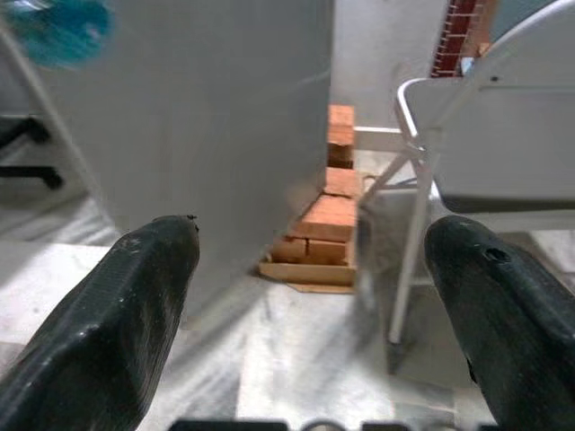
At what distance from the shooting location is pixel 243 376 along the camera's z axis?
772mm

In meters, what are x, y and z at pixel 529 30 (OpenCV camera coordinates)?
(0.220, -0.172, 0.339)

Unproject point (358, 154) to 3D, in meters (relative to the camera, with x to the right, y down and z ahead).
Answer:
(0.220, -0.200, 1.219)

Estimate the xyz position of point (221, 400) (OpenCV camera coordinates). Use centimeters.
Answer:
(-14.3, 37.7, 74.3)

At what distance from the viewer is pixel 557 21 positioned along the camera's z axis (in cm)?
32.8

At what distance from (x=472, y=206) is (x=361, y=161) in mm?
670

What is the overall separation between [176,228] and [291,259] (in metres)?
0.810

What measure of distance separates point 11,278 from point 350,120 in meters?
0.997

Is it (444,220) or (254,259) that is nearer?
(444,220)

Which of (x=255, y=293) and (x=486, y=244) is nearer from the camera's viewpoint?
(x=486, y=244)

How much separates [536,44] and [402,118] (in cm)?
38.3

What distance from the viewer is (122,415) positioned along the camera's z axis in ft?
0.211

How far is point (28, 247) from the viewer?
100.7 centimetres

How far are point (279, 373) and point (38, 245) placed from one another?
2.500ft

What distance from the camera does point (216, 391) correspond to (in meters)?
0.755

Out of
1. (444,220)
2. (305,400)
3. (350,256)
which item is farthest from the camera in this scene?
(350,256)

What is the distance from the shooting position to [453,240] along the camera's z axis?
88mm

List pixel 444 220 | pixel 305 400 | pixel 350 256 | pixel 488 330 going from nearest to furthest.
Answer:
pixel 488 330, pixel 444 220, pixel 305 400, pixel 350 256

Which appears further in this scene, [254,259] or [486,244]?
[254,259]

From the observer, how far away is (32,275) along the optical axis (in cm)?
94.5

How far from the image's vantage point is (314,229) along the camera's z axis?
2.696 feet

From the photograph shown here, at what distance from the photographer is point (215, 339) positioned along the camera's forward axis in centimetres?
82.6

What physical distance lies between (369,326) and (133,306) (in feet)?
2.738
